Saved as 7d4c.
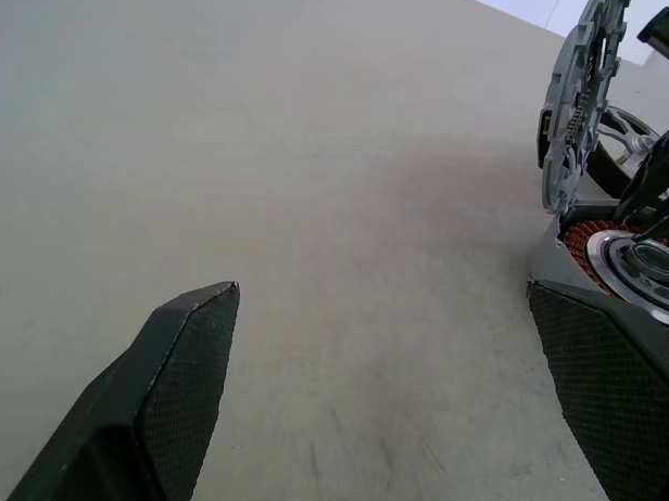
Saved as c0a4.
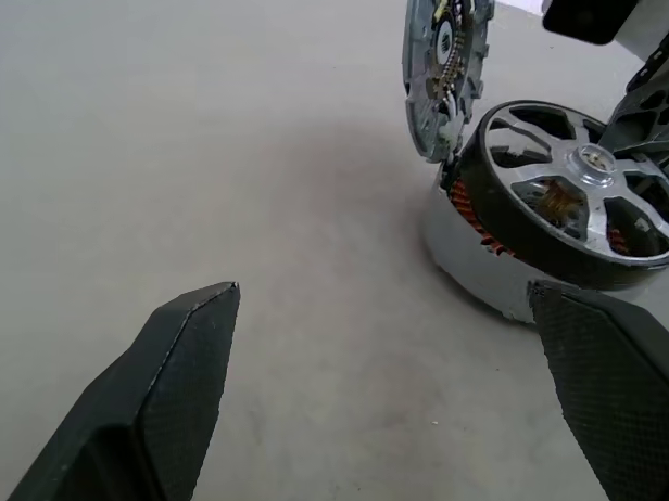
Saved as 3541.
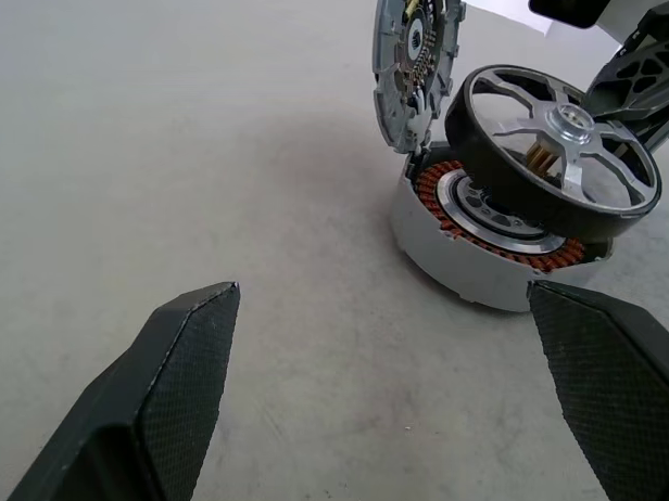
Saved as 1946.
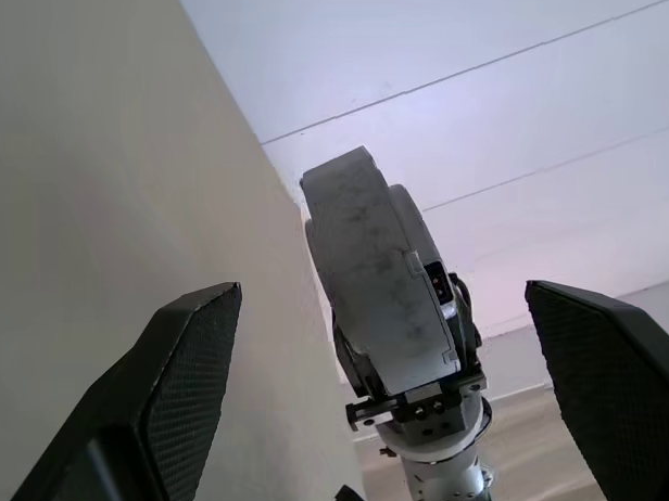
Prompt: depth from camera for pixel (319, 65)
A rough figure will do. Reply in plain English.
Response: The camera sees pixel (319, 65) at a depth of 63 centimeters.

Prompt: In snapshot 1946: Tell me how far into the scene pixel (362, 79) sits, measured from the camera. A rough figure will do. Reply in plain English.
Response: The distance from the camera to pixel (362, 79) comes out to 66 centimeters.

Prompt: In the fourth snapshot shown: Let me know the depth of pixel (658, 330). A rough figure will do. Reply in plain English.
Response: Looking through the camera, pixel (658, 330) is about 7 centimeters away.

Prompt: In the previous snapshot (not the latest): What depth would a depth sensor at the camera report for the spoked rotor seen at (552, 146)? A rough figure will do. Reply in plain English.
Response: The depth at the spoked rotor seen at (552, 146) is 14 centimeters.

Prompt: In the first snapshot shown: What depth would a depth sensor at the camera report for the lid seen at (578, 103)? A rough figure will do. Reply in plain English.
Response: The lid seen at (578, 103) lies at roughly 14 centimeters from the camera.

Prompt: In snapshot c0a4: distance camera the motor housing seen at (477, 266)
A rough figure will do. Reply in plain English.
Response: The distance from the camera to the motor housing seen at (477, 266) is 15 centimeters.

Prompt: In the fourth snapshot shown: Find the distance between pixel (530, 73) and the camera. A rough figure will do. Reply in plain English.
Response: As far as I can tell, pixel (530, 73) is 70 centimeters from the camera.

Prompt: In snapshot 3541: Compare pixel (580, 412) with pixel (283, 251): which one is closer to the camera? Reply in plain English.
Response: Checking pixel (580, 412) against pixel (283, 251), the one with less depth is pixel (580, 412).

